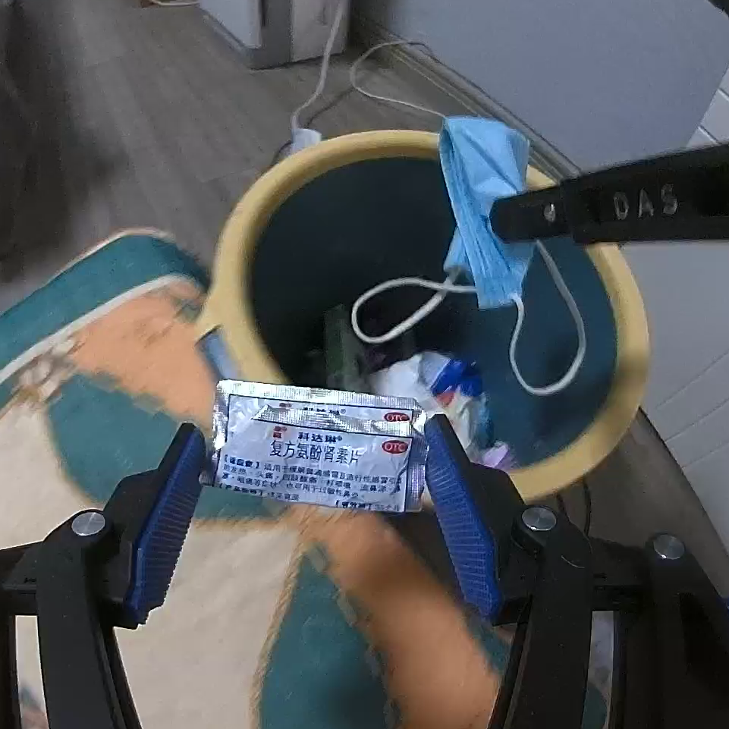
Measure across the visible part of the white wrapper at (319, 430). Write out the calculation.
True size ≈ 3.0 cm
Edge pixels: (311, 503), (324, 389)
Apparent size = √((324 − 311)² + (503 − 389)²) = 115 px
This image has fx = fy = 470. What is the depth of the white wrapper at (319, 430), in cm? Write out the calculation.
Depth = focal length × true size / apparent size = 470 × 3.0 / 115 = 12.3 cm
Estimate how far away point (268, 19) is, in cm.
78.9
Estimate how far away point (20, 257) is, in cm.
58.0
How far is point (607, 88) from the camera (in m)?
0.498
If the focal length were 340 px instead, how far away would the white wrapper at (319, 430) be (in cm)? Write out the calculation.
Depth = focal length × true size / apparent size = 340 × 3.0 / 115 = 8.9 cm
